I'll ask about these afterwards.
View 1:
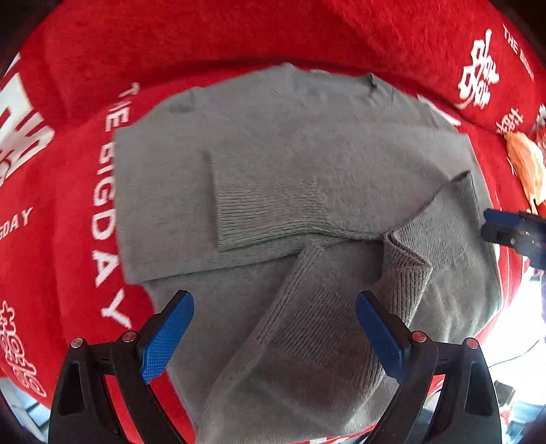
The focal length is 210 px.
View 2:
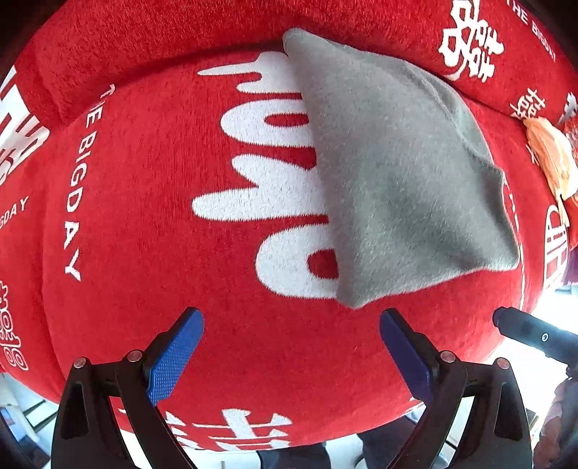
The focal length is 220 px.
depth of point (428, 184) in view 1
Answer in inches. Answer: about 7.2 inches
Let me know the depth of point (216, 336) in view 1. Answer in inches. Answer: about 5.3 inches
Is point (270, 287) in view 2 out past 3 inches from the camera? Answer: yes
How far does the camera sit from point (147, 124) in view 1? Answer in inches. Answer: about 6.3 inches
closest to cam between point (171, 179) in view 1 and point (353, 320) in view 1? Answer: point (353, 320) in view 1
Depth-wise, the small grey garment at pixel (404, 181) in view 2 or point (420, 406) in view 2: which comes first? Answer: the small grey garment at pixel (404, 181) in view 2
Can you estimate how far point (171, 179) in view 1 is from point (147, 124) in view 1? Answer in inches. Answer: about 3.0 inches
